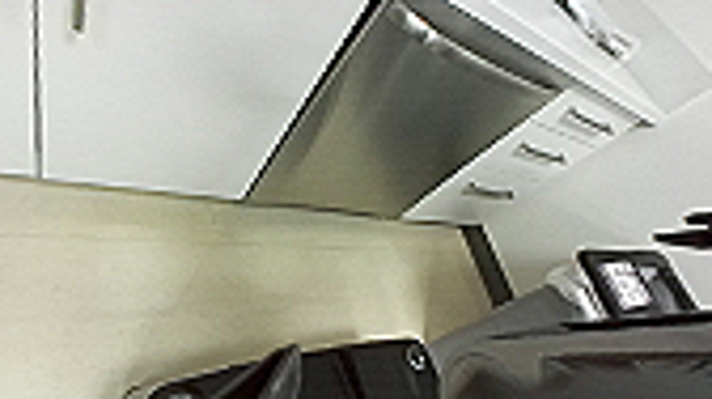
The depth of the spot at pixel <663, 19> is 4.2 feet.
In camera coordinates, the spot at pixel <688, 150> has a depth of 3.9 feet.
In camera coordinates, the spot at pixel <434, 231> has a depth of 5.6 feet.
